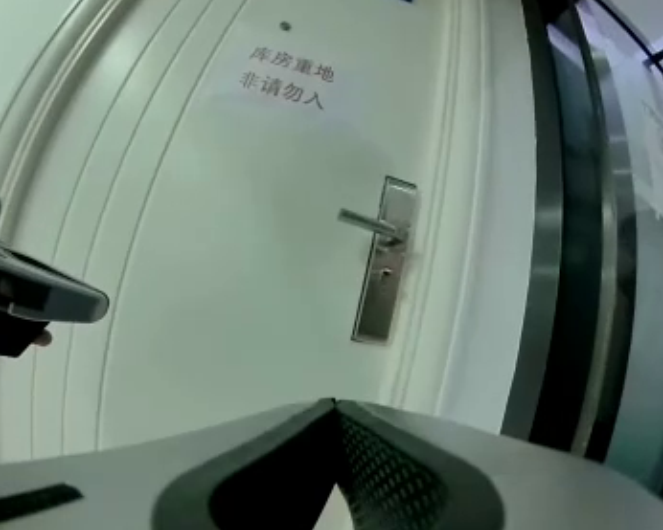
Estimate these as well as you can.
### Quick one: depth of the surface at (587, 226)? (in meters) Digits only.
0.512

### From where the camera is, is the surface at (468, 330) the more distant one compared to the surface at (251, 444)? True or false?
true

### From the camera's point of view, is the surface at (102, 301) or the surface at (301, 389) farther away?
surface at (301, 389)

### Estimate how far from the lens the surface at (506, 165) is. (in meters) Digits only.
0.623

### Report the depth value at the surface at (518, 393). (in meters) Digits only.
0.554

